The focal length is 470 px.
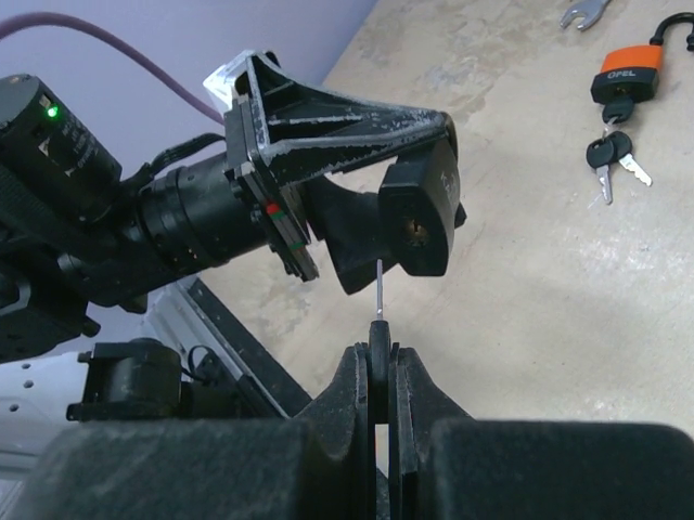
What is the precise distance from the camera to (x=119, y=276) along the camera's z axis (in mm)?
261

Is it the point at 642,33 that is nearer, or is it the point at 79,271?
the point at 79,271

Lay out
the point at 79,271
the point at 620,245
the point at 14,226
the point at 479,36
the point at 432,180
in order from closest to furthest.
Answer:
the point at 432,180 < the point at 14,226 < the point at 79,271 < the point at 620,245 < the point at 479,36

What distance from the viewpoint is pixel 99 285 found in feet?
0.86

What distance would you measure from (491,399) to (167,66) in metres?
0.55

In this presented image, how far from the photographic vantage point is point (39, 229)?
0.741ft

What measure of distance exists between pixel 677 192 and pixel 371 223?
0.22 metres

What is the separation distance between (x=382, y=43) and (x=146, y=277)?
0.50 meters

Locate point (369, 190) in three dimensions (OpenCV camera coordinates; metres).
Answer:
(0.025, -0.076, 0.513)

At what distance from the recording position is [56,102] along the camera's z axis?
0.21m

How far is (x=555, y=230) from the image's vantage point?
0.35m

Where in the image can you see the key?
(381, 290)

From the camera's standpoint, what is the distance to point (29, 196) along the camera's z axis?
8.41 inches

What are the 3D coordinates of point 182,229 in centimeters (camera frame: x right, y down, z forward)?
(-8.3, -1.6, 25.0)

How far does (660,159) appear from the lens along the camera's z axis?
31.8 cm

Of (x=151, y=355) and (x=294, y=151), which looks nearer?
(x=294, y=151)

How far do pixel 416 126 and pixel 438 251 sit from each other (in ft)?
0.19

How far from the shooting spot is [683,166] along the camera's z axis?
0.30 meters
